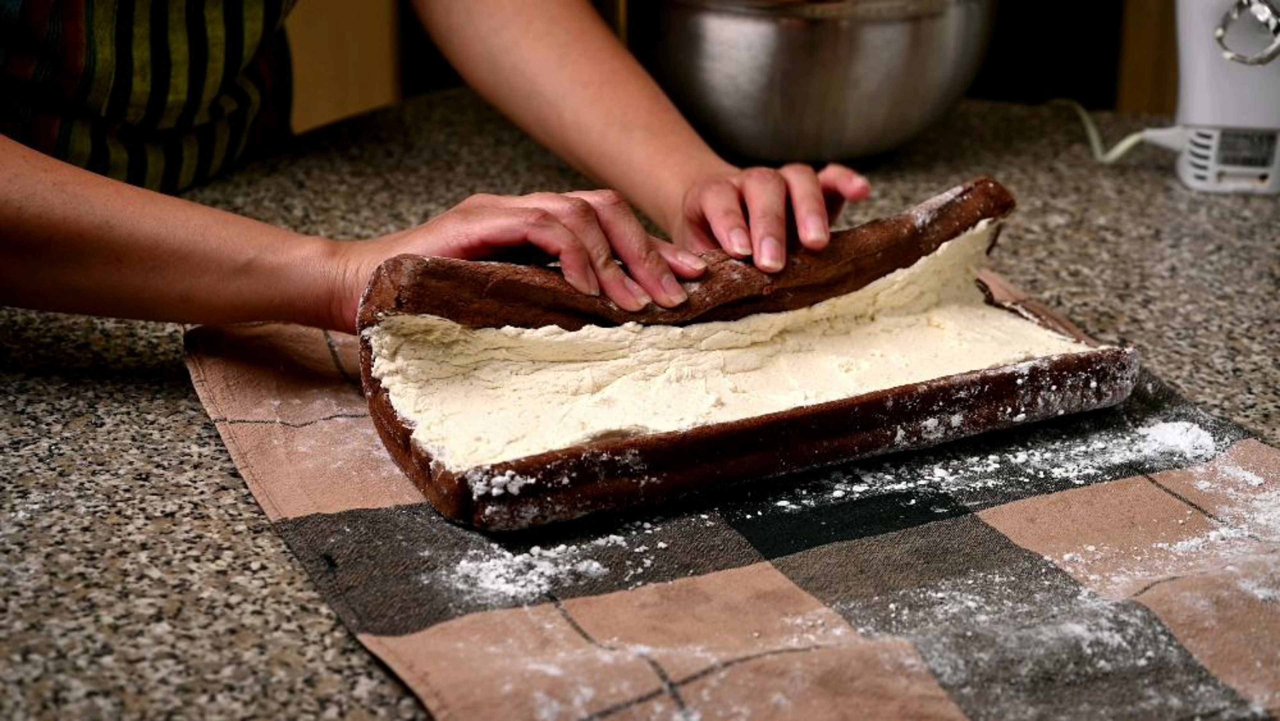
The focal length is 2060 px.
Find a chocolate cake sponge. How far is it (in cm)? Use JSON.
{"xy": [725, 441], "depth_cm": 91.7}
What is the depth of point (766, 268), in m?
1.016
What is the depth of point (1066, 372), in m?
0.990
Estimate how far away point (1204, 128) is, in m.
1.360
